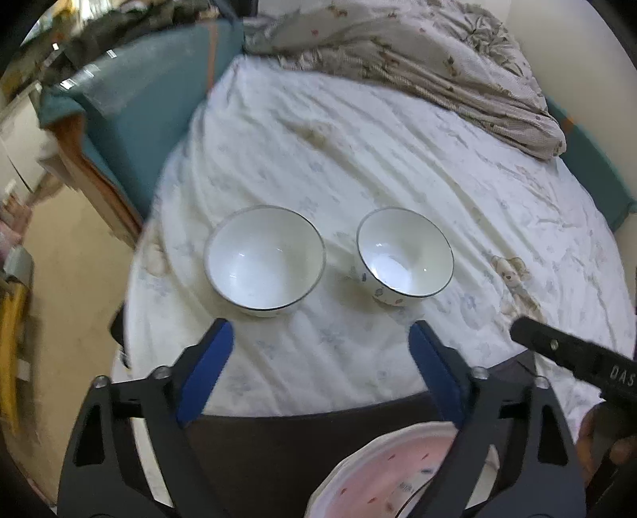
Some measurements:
Depth to the spot at pixel 137,360, please. (Unit: inches)
Answer: Roughly 7 inches.
Is the gap between the camera and the spot at pixel 471,193 smaller than 20 inches?
Answer: Yes.
What's the depth of the spot at pixel 155,356 in this frame (inches)?
Answer: Roughly 8 inches.
Which is at a greater distance from the camera, the spot at pixel 501,292 or the spot at pixel 200,90?
Answer: The spot at pixel 200,90.
From where this photo was taken, how far away is the spot at pixel 239,316 (inches)?
Answer: Roughly 9 inches.
